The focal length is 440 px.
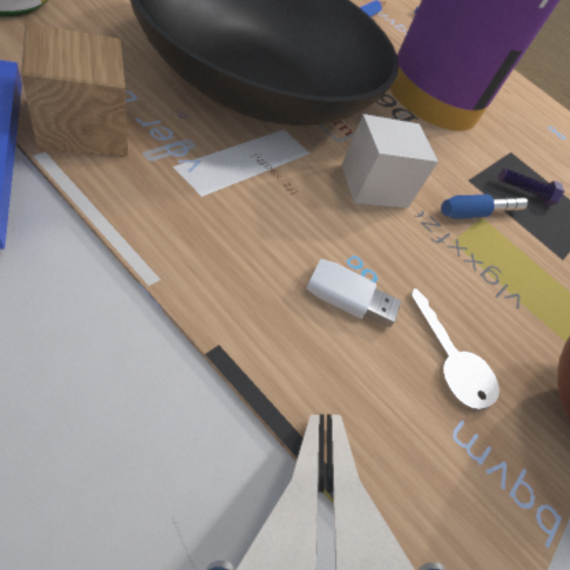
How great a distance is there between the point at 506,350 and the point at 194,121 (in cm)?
17.6

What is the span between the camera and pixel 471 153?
0.27m

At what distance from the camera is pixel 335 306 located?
0.565 ft

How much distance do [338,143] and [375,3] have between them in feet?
0.59

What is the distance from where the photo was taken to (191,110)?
0.22 m

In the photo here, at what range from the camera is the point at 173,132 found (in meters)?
0.21

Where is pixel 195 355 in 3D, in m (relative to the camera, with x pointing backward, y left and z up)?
(-0.149, 0.029, -0.024)

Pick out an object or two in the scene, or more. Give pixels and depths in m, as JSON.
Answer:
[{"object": "bowl", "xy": [260, 35], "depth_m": 0.271}, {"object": "plug", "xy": [352, 293], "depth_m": 0.169}, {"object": "cube", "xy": [74, 91], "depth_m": 0.165}, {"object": "key", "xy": [458, 367], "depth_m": 0.165}, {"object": "bolt", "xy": [533, 187], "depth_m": 0.252}, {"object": "block", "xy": [388, 162], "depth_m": 0.195}]

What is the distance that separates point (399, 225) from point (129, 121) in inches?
5.12

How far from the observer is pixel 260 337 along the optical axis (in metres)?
0.16

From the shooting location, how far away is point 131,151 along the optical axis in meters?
0.19

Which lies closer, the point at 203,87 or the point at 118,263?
the point at 118,263

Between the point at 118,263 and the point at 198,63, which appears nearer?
the point at 118,263

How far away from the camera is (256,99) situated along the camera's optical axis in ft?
0.62

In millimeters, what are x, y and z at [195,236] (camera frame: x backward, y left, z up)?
(-176, 34, 18)

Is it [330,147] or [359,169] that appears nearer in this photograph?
[359,169]

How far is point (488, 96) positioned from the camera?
26.7 cm

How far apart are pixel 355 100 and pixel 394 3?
0.25m
